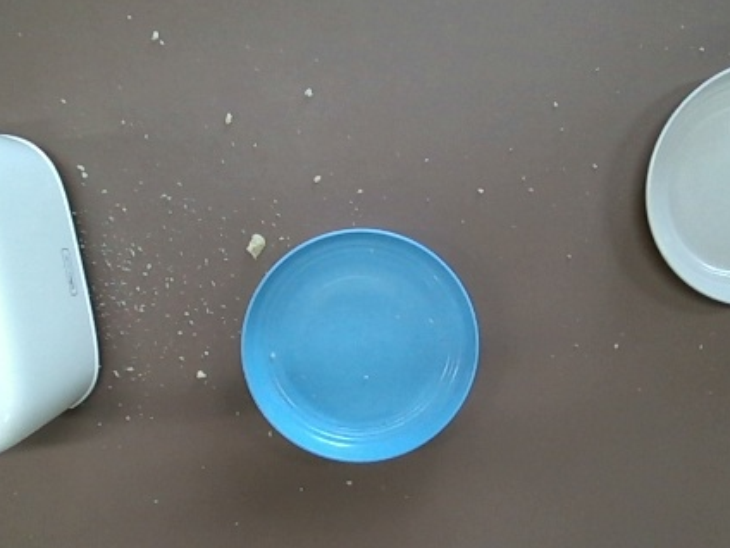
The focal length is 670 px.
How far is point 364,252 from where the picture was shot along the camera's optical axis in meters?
0.559

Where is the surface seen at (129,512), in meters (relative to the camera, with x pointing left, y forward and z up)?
(0.213, 0.577, -0.216)

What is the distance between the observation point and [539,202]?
0.578 metres

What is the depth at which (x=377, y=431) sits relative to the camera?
0.574 m

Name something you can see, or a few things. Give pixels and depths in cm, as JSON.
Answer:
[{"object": "blue plate", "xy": [360, 343], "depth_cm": 57.3}]

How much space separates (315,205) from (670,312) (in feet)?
1.055

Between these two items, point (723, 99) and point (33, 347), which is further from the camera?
point (723, 99)

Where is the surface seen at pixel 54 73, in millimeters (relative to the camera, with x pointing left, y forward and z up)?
(253, 544, 163)

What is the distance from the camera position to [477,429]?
59.2 centimetres

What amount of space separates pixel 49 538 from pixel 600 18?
655mm

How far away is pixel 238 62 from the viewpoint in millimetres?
554

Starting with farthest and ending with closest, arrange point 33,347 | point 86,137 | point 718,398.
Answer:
point 718,398 > point 86,137 > point 33,347

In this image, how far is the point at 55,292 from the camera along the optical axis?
0.476 m

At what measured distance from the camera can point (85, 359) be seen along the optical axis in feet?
1.692

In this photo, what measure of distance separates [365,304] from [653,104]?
0.949 feet

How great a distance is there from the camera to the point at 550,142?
22.64 inches

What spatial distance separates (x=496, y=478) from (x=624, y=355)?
15.6cm

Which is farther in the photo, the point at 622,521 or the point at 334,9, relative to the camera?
the point at 622,521
